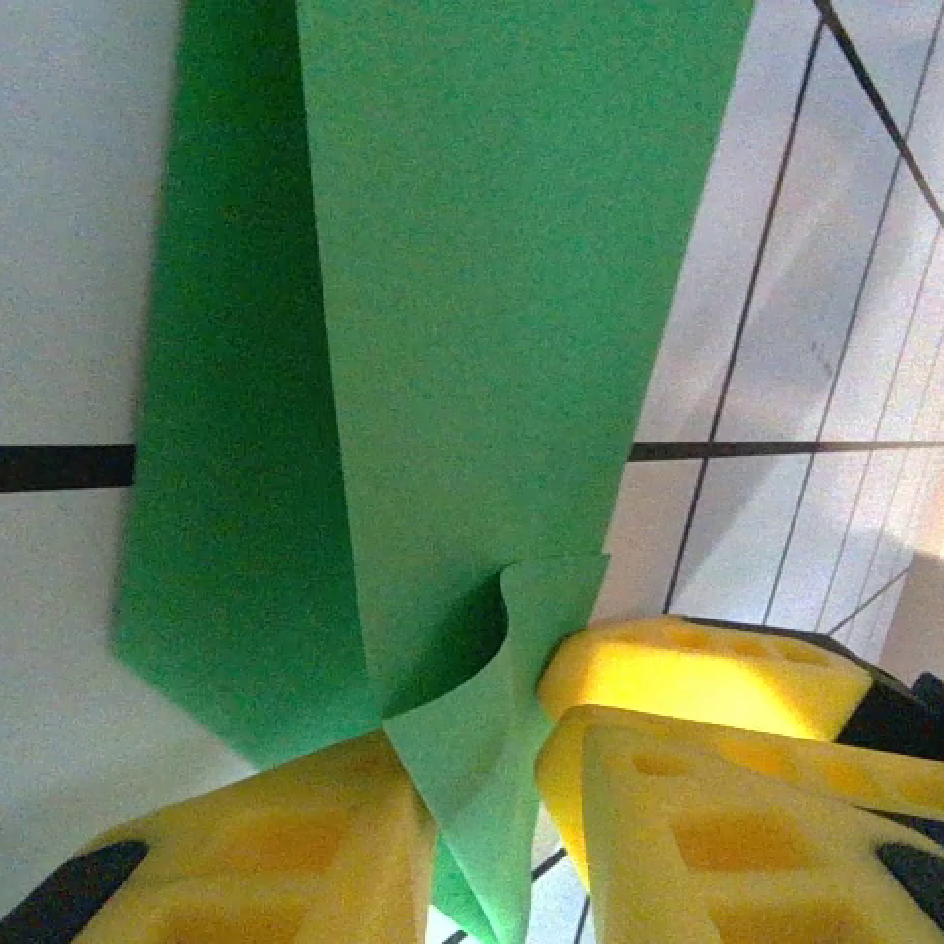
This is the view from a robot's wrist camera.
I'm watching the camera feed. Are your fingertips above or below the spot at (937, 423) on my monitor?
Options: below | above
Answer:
below
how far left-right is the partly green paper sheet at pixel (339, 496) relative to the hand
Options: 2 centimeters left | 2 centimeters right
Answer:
2 centimeters left
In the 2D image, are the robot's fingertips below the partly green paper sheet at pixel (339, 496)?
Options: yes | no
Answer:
yes
